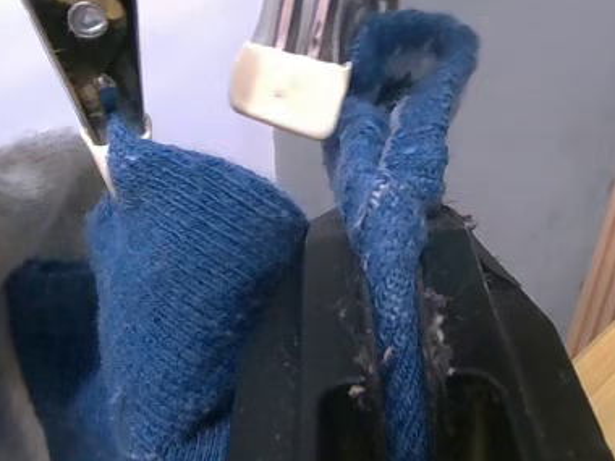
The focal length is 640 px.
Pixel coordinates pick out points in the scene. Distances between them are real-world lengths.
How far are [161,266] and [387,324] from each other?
0.109ft

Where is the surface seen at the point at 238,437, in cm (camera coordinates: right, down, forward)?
(-0.6, 2.0, 6.3)

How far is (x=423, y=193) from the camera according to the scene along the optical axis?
8.1cm

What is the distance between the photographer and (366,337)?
0.216 feet

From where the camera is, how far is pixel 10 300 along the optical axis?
12.9 cm

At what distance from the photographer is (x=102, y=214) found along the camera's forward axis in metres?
0.10

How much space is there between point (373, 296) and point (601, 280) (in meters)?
0.36

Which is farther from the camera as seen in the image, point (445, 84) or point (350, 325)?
point (445, 84)

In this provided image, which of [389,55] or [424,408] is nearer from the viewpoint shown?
[424,408]

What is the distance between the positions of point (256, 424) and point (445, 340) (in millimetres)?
21

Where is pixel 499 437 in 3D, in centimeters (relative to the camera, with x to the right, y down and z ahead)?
(1.8, 1.9, 5.9)

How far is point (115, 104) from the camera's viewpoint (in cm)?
10.1

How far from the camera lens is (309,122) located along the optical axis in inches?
4.16

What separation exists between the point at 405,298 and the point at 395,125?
0.109ft

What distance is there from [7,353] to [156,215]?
62 millimetres

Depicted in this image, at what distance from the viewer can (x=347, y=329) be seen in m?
0.07

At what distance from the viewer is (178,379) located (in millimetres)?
84

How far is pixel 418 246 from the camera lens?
0.246 ft

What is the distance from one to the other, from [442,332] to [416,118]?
0.122 feet

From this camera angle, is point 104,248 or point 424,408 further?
point 104,248

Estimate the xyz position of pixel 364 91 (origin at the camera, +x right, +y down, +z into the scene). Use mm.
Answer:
(10, -23, 103)
